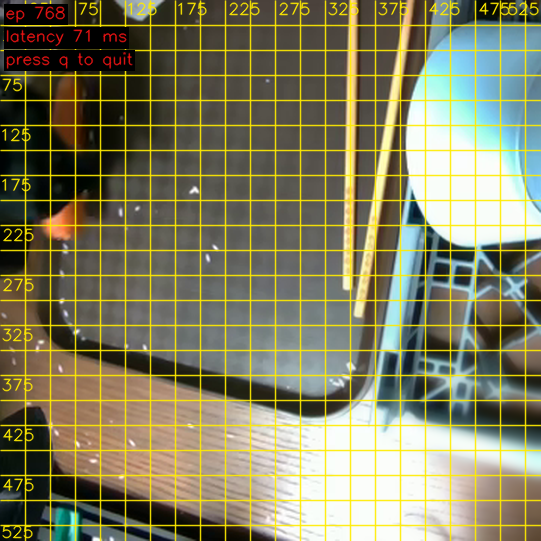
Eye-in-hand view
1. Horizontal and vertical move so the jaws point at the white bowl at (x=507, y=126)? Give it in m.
right 0.085, up 0.040
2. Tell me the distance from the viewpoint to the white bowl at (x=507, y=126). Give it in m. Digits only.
0.207
